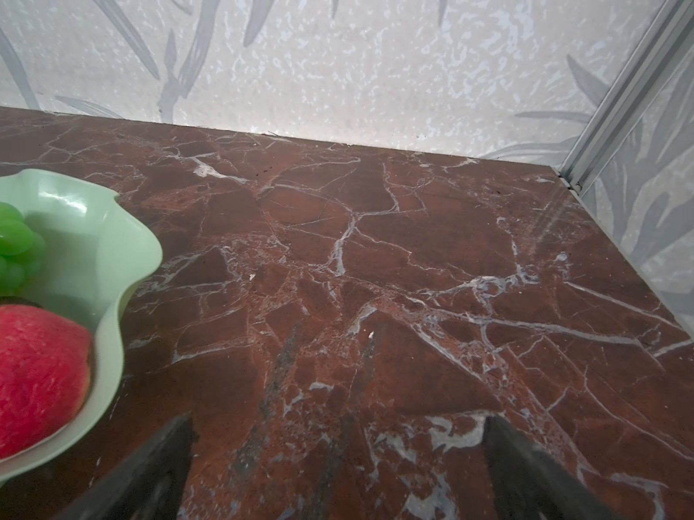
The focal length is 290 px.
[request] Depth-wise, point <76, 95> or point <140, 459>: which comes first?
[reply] point <140, 459>
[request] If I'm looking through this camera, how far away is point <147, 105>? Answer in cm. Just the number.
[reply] 41.8
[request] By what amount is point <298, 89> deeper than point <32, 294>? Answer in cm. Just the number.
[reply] 21.6
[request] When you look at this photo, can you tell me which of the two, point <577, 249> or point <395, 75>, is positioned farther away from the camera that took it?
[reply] point <395, 75>
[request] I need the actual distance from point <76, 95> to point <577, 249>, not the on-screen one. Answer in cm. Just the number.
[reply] 66.7
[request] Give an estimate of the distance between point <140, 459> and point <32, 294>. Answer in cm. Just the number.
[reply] 19.4
